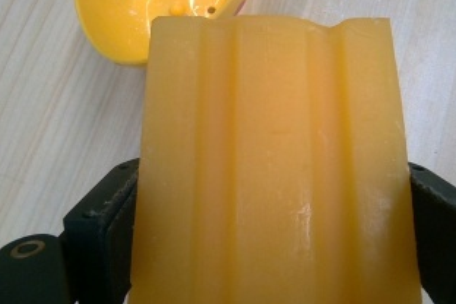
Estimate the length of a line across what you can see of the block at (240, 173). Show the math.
True span ~ 6.6 cm
Edges: (139, 173), (408, 173)
Span in the image = 408 - 139 = 269 px
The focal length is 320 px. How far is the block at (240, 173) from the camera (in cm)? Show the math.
Depth = focal length * true span / span in the image = 320 * 6.6 / 269 = 7.9 cm
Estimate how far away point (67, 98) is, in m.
0.183
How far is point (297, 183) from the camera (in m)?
0.076
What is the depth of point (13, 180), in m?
0.177
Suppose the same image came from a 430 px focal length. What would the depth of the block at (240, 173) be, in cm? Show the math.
Depth = focal length * true span / span in the image = 430 * 6.6 / 269 = 10.6 cm
